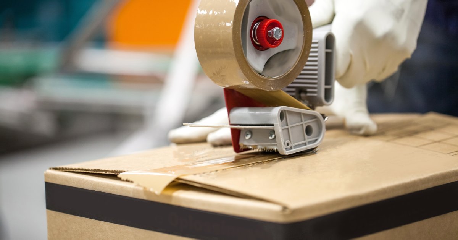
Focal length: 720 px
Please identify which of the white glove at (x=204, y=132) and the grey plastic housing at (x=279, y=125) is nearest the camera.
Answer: grey plastic housing
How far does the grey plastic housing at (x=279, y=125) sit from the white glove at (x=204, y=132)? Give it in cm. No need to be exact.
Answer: 18
